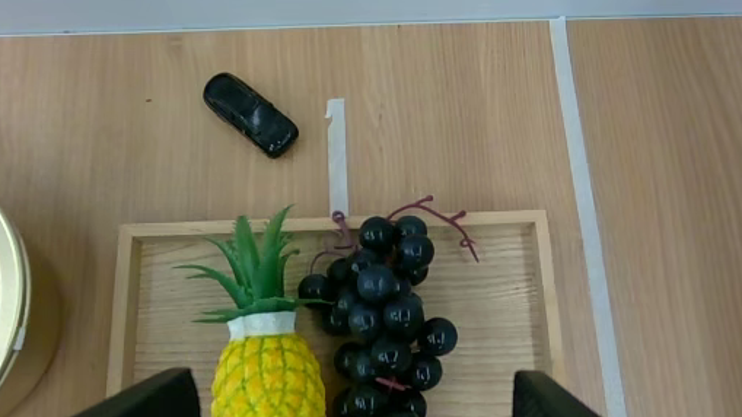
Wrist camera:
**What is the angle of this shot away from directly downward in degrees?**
18°

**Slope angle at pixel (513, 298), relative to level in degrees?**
0°

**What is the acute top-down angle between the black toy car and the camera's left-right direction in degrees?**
38°

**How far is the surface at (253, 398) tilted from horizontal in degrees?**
5°

